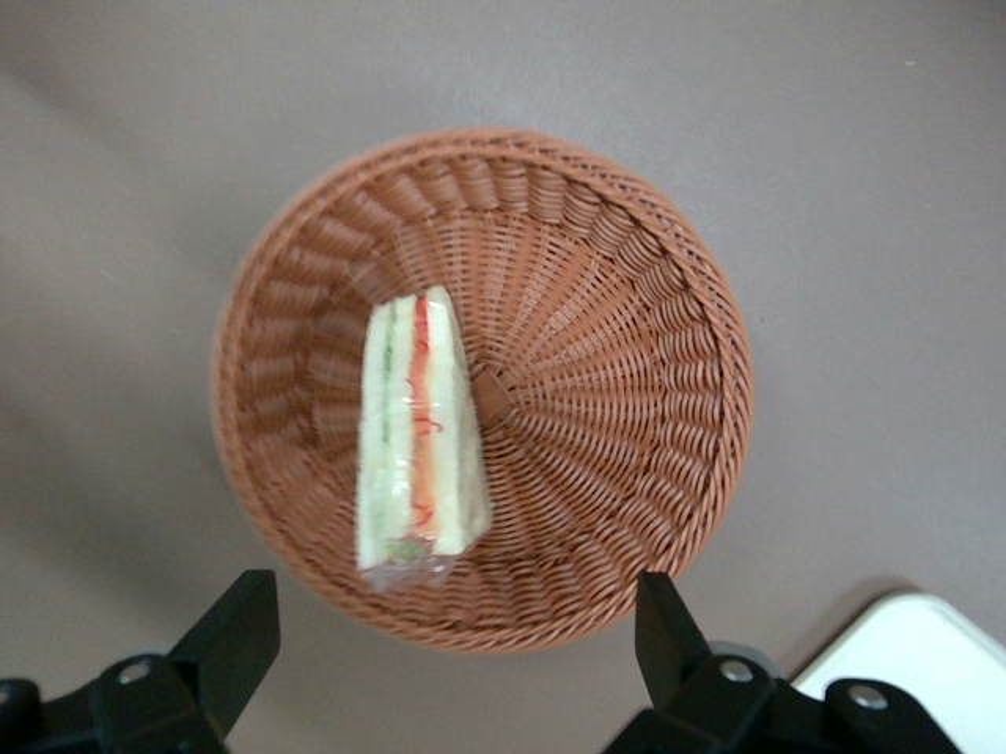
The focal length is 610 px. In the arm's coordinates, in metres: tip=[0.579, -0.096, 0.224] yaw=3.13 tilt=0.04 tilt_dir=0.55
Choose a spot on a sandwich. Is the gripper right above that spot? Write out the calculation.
Sandwich: pixel (417, 432)
Where the gripper would land: (496, 406)
Offset right in the picture: about -0.036 m
Offset up in the picture: about 0.005 m (as if seen from straight overhead; perspective puts the point's pixel below the landing spot)
Picture right, in the arm's axes = (cos(yaw), sin(yaw)) = (cos(3.13), sin(3.13)) = (-1.000, 0.012)
Picture up, in the arm's axes = (-sin(yaw), cos(yaw)) = (-0.012, -1.000)
Move = offset right * picture right + offset up * picture up = -0.036 * (-1.000, 0.012) + 0.005 * (-0.012, -1.000) = (0.036, -0.005) m
Goal = tip + move = (0.579, -0.096) + (0.036, -0.005) = (0.615, -0.101) m
Distance to move = sqrt(0.036^2 + (-0.005)^2) = 0.036 m
Lined up (within 0.02 m)? 0.036 >= 0.02, so no
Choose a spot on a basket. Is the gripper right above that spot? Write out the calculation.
Basket: pixel (629, 395)
Where the gripper would land: (496, 406)
Offset right in the picture: about 0.081 m
Offset up in the picture: about 0.007 m
Picture right, in the arm's axes = (cos(yaw), sin(yaw)) = (cos(3.13), sin(3.13)) = (-1.000, 0.012)
Picture up, in the arm's axes = (-sin(yaw), cos(yaw)) = (-0.012, -1.000)
Move = offset right * picture right + offset up * picture up = 0.081 * (-1.000, 0.012) + 0.007 * (-0.012, -1.000) = (-0.081, -0.006) m
Goal = tip + move = (0.579, -0.096) + (-0.081, -0.006) = (0.498, -0.102) m
Distance to move = sqrt((-0.081)^2 + (-0.006)^2) = 0.081 m
Lined up (within 0.02 m)? 0.081 >= 0.02, so no
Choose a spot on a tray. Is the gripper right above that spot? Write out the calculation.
Tray: pixel (928, 651)
Where the gripper would land: (496, 406)
Offset right in the picture: about 0.290 m
Offset up in the picture: about -0.173 m
Picture right, in the arm's axes = (cos(yaw), sin(yaw)) = (cos(3.13), sin(3.13)) = (-1.000, 0.012)
Picture up, in the arm's axes = (-sin(yaw), cos(yaw)) = (-0.012, -1.000)
Move = offset right * picture right + offset up * picture up = 0.290 * (-1.000, 0.012) + (-0.173) * (-0.012, -1.000) = (-0.288, 0.176) m
Goal = tip + move = (0.579, -0.096) + (-0.288, 0.176) = (0.291, 0.080) m
Distance to move = sqrt((-0.288)^2 + 0.176^2) = 0.338 m
Lined up (within 0.02 m)? 0.338 >= 0.02, so no
